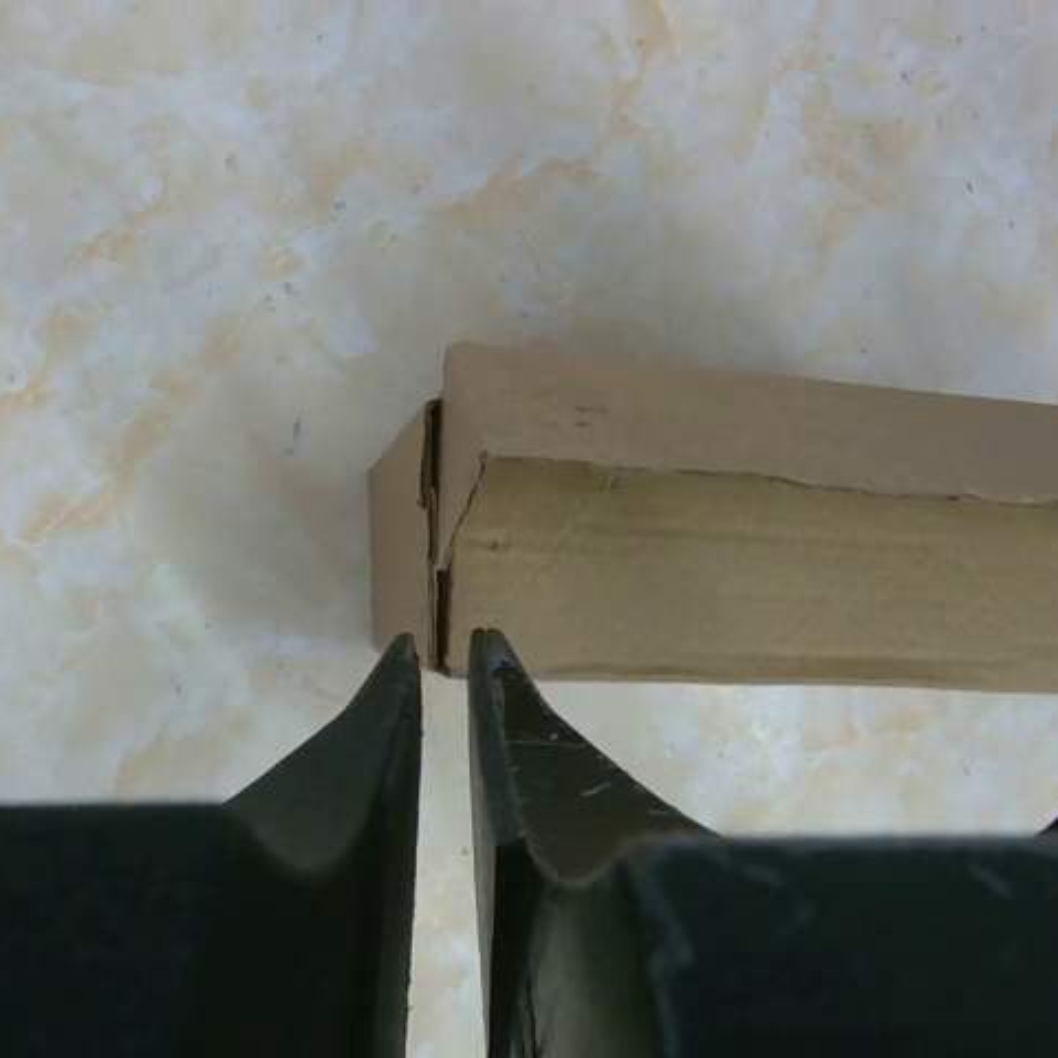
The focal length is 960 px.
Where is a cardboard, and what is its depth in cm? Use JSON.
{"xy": [717, 527], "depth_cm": 18.2}
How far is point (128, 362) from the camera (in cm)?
25.5
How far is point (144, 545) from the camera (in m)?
0.253
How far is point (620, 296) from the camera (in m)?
0.282
